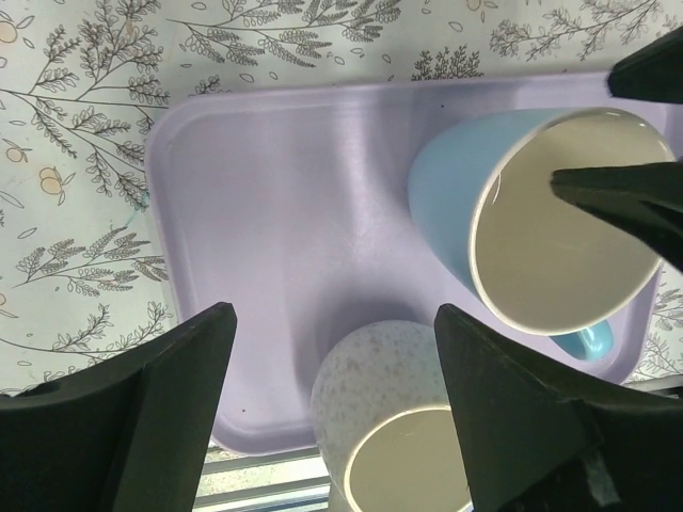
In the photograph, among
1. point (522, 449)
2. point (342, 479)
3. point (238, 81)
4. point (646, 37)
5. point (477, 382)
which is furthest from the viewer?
point (646, 37)

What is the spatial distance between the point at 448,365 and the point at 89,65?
0.21 metres

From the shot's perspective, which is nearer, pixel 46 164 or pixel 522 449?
pixel 522 449

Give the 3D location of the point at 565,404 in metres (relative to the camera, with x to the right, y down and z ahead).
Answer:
(0.036, 0.023, 0.066)

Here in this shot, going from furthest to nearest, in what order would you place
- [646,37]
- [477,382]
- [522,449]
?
[646,37] → [477,382] → [522,449]

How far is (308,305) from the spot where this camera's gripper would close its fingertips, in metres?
0.10

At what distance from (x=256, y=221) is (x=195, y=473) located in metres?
0.14

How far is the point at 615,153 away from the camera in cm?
15.5

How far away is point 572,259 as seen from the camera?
6.88 inches

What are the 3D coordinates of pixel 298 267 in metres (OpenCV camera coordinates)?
(-0.027, 0.003, 0.243)

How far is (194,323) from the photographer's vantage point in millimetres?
121

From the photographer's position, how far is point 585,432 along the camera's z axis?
2.37 inches

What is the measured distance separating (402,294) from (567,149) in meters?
0.13

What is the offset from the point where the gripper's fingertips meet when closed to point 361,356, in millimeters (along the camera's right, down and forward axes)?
(12, 30, 61)

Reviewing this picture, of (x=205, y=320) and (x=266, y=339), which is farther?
(x=266, y=339)

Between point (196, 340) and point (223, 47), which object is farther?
point (223, 47)

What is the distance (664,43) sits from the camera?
0.378 feet

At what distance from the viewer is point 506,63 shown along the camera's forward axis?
224 millimetres

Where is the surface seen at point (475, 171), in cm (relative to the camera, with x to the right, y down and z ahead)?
(4.5, -3.1, 14.2)

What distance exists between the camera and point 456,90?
0.22m

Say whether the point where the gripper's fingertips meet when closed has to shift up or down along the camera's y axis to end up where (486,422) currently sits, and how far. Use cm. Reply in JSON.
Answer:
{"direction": "down", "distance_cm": 2.1}

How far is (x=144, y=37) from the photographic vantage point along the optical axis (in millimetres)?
194

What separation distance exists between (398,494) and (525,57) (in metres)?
0.25

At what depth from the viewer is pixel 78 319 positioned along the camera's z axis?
9.24 inches

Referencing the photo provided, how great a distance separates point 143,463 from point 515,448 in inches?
2.97

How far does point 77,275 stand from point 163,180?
75mm

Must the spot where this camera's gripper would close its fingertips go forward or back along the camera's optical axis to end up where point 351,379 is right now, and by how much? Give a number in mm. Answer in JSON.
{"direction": "forward", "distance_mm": 52}
